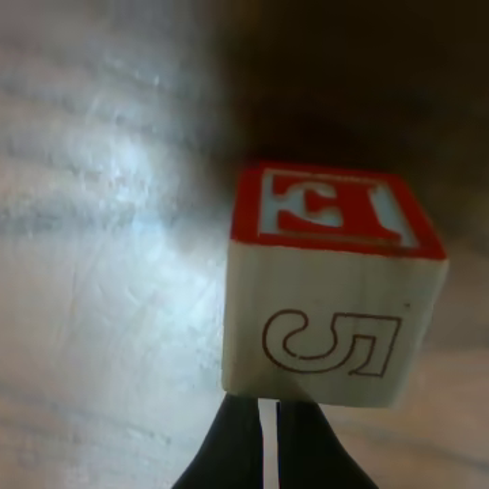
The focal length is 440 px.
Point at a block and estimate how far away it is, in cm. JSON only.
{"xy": [336, 265], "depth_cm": 6.1}
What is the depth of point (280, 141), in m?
0.082
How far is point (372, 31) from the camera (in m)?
0.072
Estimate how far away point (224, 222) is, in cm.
9.1
